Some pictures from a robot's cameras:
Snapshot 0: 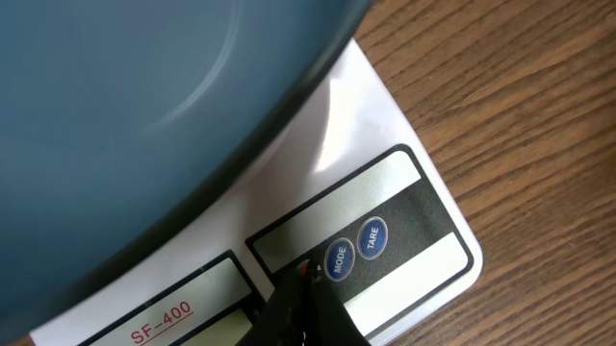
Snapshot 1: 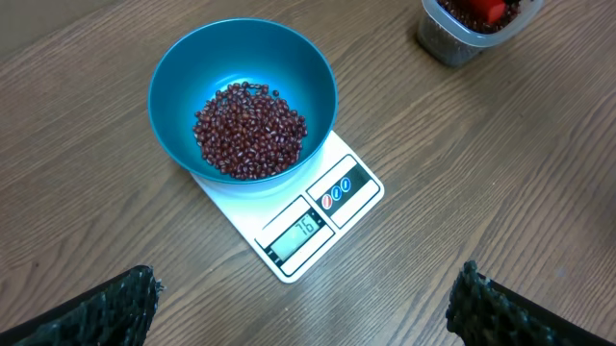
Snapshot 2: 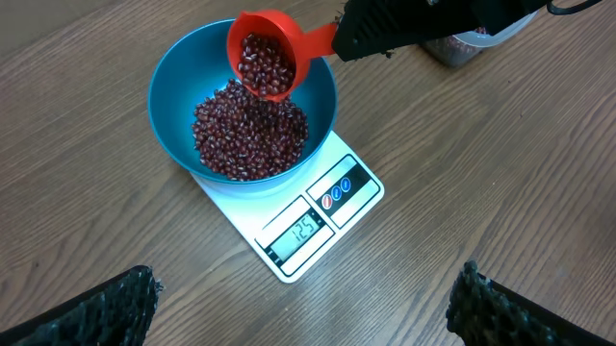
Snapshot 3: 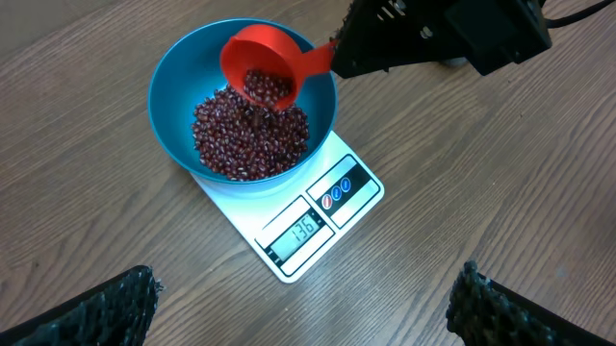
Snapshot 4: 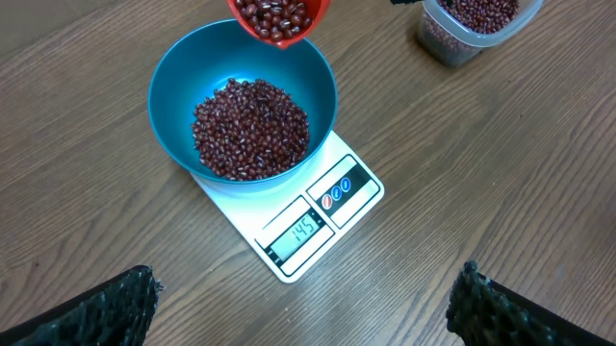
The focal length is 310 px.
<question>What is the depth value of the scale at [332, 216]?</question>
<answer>33.6 cm</answer>
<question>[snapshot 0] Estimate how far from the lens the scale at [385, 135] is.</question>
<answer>11.4 cm</answer>
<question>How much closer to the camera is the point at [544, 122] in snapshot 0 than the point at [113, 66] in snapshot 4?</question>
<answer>25.3 cm</answer>
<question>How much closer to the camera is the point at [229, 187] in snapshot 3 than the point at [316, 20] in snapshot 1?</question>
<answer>12.5 cm</answer>
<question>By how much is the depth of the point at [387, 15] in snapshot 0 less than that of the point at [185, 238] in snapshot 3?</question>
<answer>19.2 cm</answer>
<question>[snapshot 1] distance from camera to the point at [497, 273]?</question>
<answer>35.0 cm</answer>
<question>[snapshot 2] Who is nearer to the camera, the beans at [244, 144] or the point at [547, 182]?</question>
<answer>the beans at [244, 144]</answer>
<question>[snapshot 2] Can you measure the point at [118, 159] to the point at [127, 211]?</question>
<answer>6.4 cm</answer>
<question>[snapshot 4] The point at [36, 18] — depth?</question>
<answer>40.5 cm</answer>
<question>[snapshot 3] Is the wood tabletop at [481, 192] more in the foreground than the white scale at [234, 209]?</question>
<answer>no</answer>
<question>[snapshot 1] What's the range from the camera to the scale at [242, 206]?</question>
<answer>32.4 cm</answer>
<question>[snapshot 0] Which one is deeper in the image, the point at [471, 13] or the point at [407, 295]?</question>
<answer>the point at [471, 13]</answer>
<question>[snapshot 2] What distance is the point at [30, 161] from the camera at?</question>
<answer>34.5 cm</answer>
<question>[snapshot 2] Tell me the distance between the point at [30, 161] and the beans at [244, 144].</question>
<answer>25.2 cm</answer>
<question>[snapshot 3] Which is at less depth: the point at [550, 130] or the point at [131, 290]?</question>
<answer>the point at [131, 290]</answer>
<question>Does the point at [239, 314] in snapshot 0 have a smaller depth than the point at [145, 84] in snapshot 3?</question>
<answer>yes</answer>
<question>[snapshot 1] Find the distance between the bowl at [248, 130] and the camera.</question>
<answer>32.4 cm</answer>
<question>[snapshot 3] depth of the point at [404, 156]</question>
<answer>38.4 cm</answer>
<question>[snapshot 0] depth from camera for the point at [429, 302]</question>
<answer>11.7 cm</answer>
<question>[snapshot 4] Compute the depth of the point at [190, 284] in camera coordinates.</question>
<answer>31.9 cm</answer>
